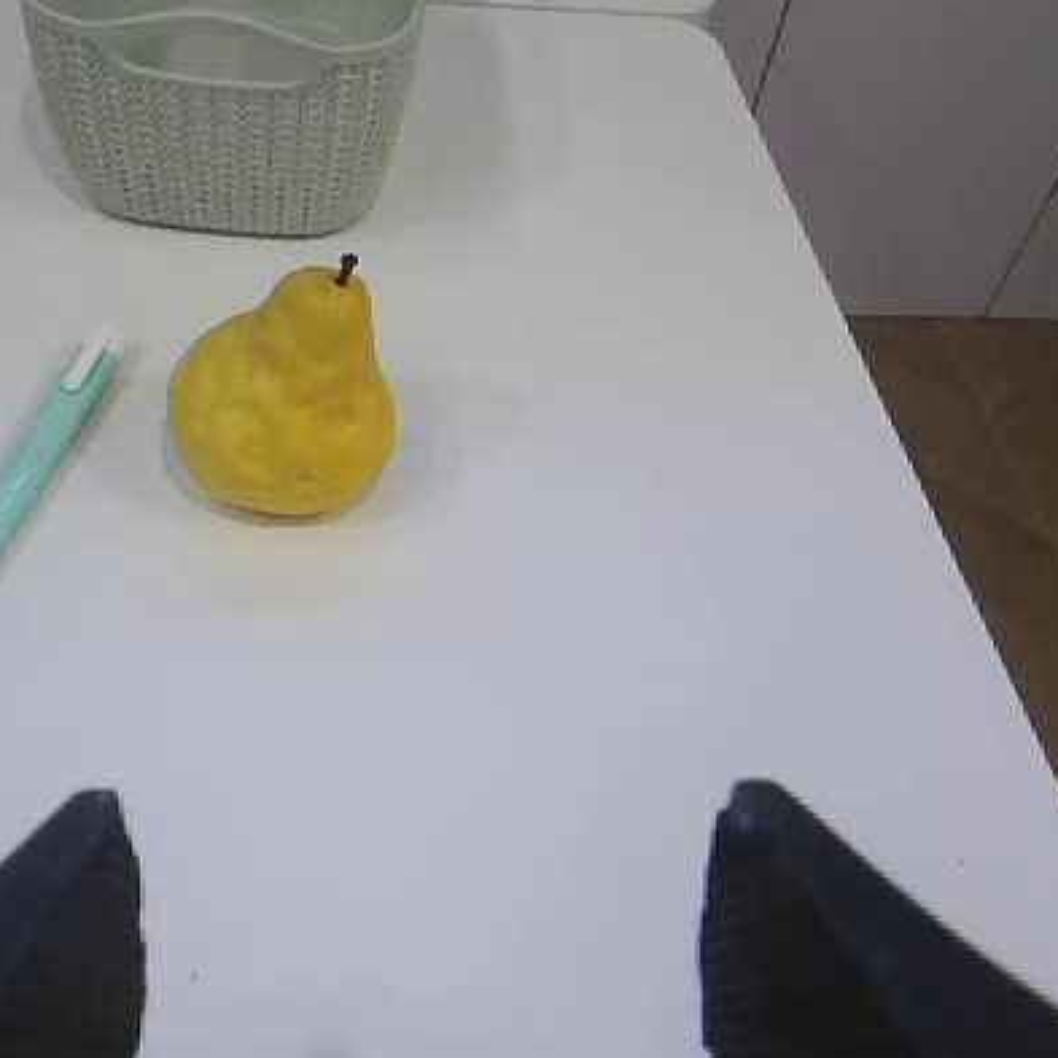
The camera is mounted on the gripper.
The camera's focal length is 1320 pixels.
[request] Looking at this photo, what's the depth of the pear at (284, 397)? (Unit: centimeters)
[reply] 40.6 centimeters or so.
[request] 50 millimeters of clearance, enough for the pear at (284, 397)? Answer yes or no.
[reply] No
